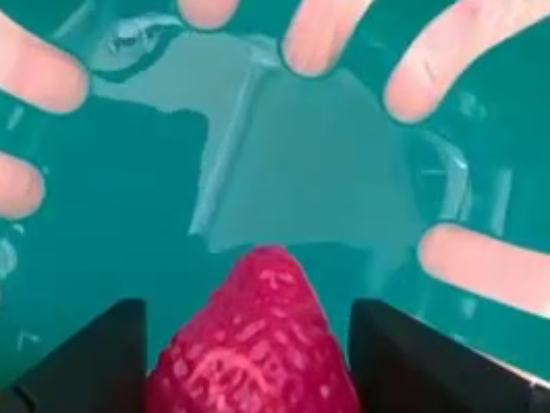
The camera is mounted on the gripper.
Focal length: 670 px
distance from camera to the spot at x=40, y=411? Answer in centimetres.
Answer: It's roughly 6.6 cm from the lens.
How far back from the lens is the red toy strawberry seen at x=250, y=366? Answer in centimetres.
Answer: The depth is 9.1 cm.
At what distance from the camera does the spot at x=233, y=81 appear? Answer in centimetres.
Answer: The camera is 15.4 cm from the spot at x=233, y=81.
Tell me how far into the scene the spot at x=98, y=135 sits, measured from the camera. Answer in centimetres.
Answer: About 14.8 cm.
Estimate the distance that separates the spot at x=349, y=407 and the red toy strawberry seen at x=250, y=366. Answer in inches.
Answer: approx 0.7 in
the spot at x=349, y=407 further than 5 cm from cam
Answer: yes
